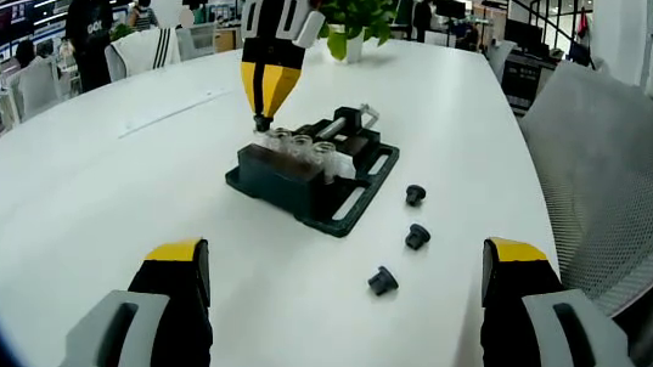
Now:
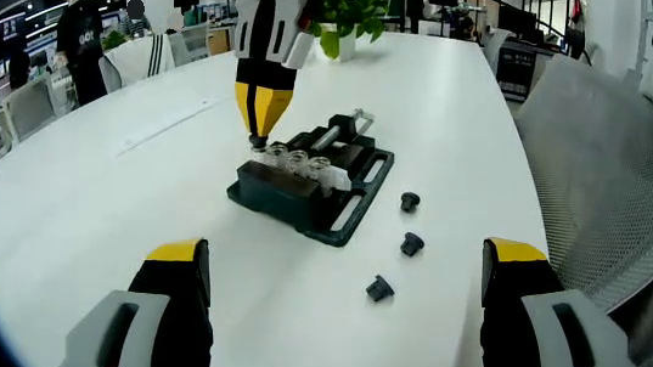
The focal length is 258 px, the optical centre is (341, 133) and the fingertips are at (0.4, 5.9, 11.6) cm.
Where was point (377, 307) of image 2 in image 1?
[379, 300]
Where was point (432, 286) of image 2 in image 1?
[436, 280]
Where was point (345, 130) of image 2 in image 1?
[351, 122]
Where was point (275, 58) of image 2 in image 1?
[285, 36]
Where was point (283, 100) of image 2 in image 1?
[292, 78]
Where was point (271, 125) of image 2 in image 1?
[278, 105]
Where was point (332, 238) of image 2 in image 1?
[333, 228]
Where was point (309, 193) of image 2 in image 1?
[311, 178]
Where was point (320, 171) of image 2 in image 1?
[324, 156]
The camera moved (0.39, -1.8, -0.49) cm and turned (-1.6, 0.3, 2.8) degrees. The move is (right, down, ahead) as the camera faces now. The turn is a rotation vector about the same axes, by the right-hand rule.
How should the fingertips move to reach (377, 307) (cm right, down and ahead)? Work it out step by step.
Match in image 1: (379, 300)
Lens distortion: too large to triangulate
Depth ≈ 14.5 cm
Right of the camera ≈ 2.4 cm
Down from the camera ≈ 11.9 cm
From the fingertips = (right, down, depth) − fingertips = (2.4, 11.9, 14.5) − (0.4, 5.9, 11.6) = (2.0, 6.0, 2.9) cm
Would the fingertips close on that exact spot? no
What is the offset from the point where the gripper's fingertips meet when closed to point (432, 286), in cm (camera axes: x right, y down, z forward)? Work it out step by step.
Match in image 1: (436, 280)
Lens distortion: too large to triangulate
Depth ≈ 15.6 cm
Right of the camera ≈ 6.7 cm
Down from the camera ≈ 11.2 cm
From the fingertips = (right, down, depth) − fingertips = (6.7, 11.2, 15.6) − (0.4, 5.9, 11.6) = (6.3, 5.3, 4.0) cm
Would the fingertips close on that exact spot? no
